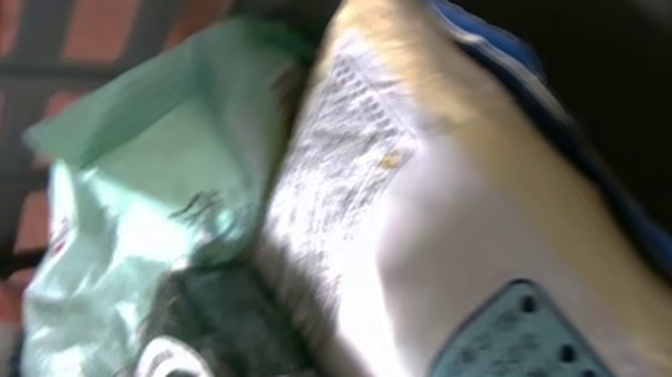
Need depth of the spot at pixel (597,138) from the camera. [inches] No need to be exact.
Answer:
Approx. 5 in.
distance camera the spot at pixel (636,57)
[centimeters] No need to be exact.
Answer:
Approx. 11 cm.
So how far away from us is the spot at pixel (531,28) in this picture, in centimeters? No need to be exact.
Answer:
Approx. 12 cm.
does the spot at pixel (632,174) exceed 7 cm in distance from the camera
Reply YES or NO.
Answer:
YES.
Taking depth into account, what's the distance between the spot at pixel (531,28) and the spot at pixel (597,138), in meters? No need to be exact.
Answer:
Approx. 0.03 m.
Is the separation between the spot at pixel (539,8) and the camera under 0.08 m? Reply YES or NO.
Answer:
NO.
